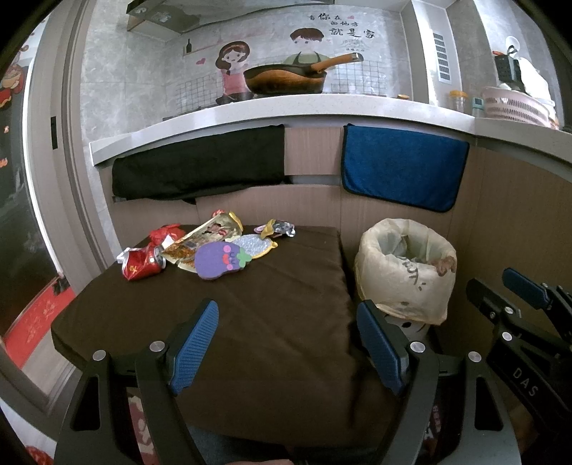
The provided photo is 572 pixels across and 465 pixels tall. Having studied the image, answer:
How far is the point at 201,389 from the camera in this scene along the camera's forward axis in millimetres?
203

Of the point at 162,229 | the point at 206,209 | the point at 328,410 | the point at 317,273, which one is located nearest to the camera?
the point at 328,410

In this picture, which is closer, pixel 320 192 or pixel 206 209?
pixel 320 192

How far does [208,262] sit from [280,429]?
30.1 centimetres

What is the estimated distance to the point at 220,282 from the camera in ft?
1.30

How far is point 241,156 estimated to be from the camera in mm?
530

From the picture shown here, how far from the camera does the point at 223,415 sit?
17.5 centimetres

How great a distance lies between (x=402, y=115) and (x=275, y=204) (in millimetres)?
414

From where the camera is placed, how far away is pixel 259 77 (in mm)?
574

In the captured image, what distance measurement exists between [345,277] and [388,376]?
1.189 ft

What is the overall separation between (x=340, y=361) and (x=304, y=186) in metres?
0.44

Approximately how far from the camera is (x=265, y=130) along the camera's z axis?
1.643 feet

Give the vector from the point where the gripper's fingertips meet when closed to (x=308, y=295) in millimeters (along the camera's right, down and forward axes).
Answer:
(37, 56, 223)

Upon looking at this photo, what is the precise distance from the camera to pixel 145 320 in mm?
298

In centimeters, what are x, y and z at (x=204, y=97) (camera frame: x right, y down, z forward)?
(-44.6, -77.8, 94.8)

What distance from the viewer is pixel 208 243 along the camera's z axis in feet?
1.30

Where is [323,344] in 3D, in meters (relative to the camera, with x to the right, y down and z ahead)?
(0.049, 0.137, 0.264)

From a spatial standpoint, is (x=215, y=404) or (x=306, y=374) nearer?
(x=215, y=404)

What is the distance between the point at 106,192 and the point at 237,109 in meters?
0.68

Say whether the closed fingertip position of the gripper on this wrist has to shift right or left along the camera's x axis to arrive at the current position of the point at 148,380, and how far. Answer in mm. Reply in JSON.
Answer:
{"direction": "left", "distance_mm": 45}

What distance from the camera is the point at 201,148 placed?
20.90 inches

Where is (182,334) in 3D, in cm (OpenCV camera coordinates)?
(-4.3, 3.9, 7.8)

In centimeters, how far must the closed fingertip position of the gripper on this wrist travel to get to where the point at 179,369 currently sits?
7.9

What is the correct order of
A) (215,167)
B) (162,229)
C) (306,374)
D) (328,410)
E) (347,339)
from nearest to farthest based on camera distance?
1. (328,410)
2. (306,374)
3. (347,339)
4. (162,229)
5. (215,167)

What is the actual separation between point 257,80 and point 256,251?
575mm

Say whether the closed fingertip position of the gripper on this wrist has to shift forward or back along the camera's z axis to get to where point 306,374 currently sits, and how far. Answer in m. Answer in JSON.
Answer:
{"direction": "forward", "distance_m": 0.095}

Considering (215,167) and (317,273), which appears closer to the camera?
(317,273)
